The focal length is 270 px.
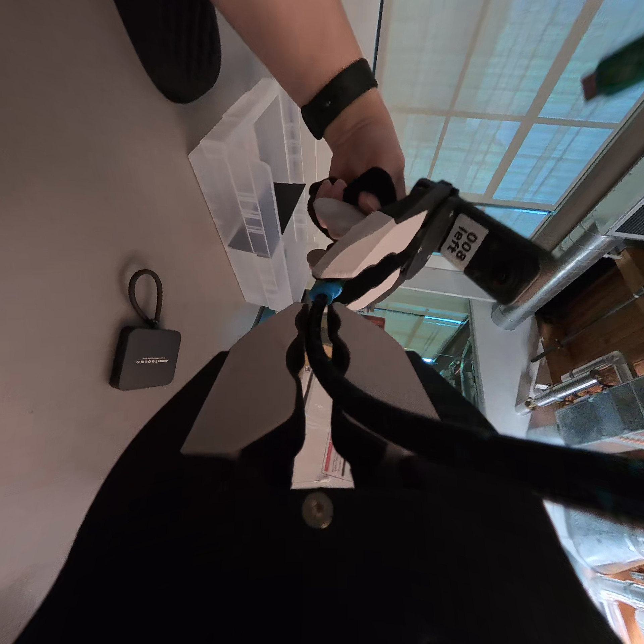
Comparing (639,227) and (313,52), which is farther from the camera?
(639,227)

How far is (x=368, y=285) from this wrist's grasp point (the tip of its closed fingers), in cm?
5.3

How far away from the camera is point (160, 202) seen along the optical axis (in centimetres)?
27.6

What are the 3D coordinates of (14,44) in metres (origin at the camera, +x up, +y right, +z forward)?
(0.157, -0.174, 0.153)

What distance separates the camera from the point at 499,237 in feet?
0.648

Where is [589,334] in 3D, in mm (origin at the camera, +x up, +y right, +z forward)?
(-141, 2919, 2948)

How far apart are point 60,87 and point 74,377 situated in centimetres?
20.6

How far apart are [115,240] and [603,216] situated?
302.1 centimetres

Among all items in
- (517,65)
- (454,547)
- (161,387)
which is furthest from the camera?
(517,65)

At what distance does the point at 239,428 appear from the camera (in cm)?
6.9

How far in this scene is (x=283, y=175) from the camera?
0.493 meters

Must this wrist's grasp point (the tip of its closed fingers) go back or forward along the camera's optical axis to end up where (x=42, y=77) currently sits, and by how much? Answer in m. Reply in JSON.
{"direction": "forward", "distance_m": 0.023}

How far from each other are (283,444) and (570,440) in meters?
2.985

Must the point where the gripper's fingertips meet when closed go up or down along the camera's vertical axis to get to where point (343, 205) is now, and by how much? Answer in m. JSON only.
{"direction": "up", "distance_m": 0.069}

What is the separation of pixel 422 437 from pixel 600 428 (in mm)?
2752

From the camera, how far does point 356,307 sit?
0.184 metres

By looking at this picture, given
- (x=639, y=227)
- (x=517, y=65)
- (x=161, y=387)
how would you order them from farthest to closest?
1. (x=517, y=65)
2. (x=639, y=227)
3. (x=161, y=387)

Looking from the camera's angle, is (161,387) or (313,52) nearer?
(313,52)

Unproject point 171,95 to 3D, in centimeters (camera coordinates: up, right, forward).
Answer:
(21.6, -14.4, 25.7)

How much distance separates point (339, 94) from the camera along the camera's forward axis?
204 mm

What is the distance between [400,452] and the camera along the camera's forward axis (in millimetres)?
64

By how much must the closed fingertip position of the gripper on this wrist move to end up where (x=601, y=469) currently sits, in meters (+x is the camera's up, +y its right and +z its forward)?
(-0.034, 0.052, -0.096)

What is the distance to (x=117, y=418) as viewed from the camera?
0.270 meters

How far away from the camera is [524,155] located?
249.9 centimetres

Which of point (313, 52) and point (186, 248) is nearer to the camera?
point (313, 52)

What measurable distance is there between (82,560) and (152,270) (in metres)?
0.284

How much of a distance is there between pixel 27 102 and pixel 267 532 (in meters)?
0.264
